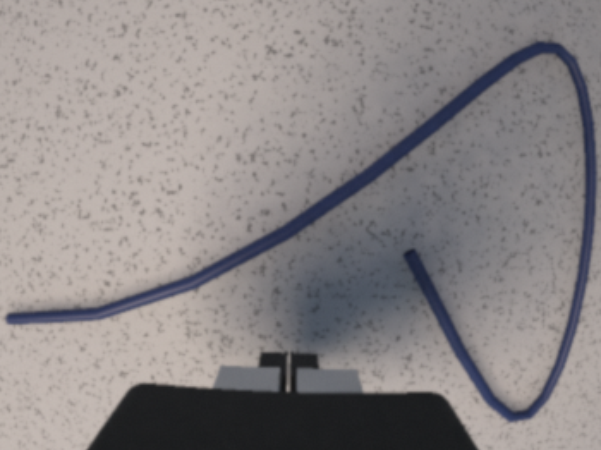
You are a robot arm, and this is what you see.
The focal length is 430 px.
**Question:** How much farther forward along the approach axis is the spot at pixel (x=424, y=38) than the fingertips?
**Answer:** 0.019 m.

**Question:** How much farther forward along the approach axis is the spot at pixel (x=0, y=344) than the fingertips?
**Answer:** 0.019 m.

**Question:** Tell me the sideways distance I'd have to cover to line up with the spot at pixel (x=0, y=344).
**Answer:** I'd say 0.146 m to the left.

**Question:** For alignment with the spot at pixel (x=424, y=38), is a left correction of the hand required? (Y/N)
**Answer:** N.

**Question:** how far is the spot at pixel (x=424, y=38) off the gripper line vertically in the hand cam
**Answer:** Move 0.133 m up.

